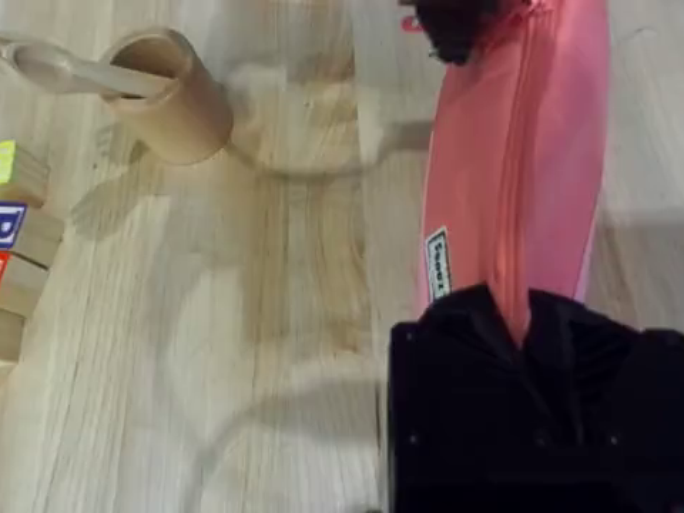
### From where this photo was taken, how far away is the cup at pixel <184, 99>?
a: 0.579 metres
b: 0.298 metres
b

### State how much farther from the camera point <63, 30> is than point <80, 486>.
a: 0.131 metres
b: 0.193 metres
a

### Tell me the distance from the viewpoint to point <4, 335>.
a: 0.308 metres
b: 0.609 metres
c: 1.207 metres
a

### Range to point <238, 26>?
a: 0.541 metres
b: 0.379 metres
b

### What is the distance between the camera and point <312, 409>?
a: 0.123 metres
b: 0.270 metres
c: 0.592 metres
b

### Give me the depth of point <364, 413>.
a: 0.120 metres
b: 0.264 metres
b

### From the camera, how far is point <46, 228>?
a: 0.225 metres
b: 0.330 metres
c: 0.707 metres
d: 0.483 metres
b

